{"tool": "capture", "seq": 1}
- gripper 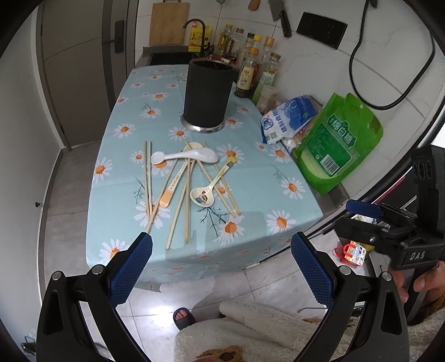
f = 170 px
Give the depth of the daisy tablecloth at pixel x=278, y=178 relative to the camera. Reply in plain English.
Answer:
Somewhere near 36.9 centimetres.
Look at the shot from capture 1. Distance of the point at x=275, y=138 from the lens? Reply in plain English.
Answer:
That's 42.8 centimetres.
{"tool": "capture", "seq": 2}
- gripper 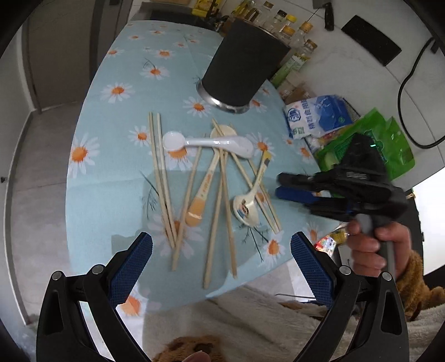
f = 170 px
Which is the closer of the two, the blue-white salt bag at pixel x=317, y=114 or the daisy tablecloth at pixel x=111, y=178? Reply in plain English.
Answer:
Closer: the daisy tablecloth
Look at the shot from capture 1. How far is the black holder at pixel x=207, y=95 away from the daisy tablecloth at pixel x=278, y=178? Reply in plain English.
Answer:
24.1 centimetres or so.
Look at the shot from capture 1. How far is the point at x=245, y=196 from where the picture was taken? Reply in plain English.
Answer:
Depth: 32.5 centimetres.
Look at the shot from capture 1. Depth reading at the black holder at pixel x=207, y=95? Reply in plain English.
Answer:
About 33.3 centimetres from the camera.
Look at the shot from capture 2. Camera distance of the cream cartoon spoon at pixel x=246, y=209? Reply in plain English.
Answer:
That's 22.5 centimetres.
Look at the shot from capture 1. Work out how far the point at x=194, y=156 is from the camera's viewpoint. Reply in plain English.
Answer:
32.5 centimetres or so.
